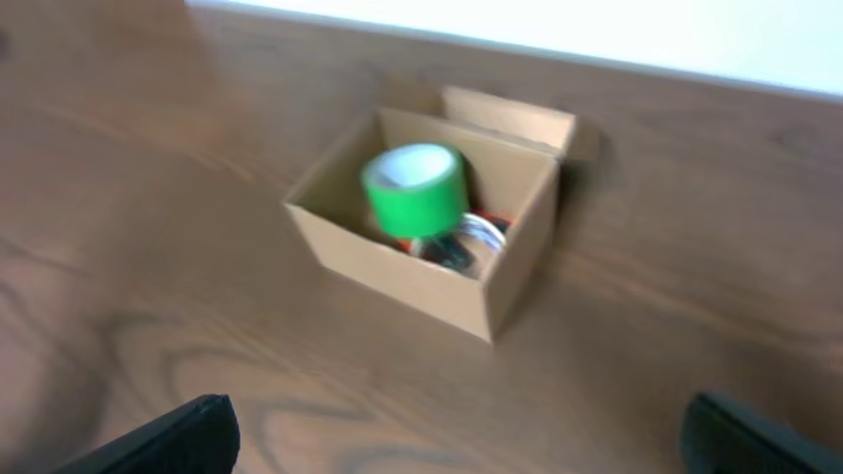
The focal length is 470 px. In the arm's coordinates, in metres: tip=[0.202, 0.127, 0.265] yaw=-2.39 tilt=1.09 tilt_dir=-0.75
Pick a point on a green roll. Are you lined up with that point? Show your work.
Green roll: pixel (413, 182)
Going straight down, the gripper lands: below the image
Offset right in the image ≈ -0.064 m
Offset up in the image ≈ 0.274 m
Image right, in the arm's axes = (cos(yaw), sin(yaw)) = (cos(-2.39), sin(-2.39)) = (-0.731, -0.683)
Image up, in the arm's axes = (-sin(yaw), cos(yaw)) = (0.683, -0.731)
Move = offset right · image right + offset up · image up = -0.064 · (-0.731, -0.683) + 0.274 · (0.683, -0.731) = (0.234, -0.157) m
New position = tip + move = (0.202, 0.127) + (0.234, -0.157) = (0.436, -0.030) m
Length of the move = √(0.234² + (-0.157)²) = 0.282 m
Lined up (within 0.02 m)? 0.282 ≥ 0.02, so no
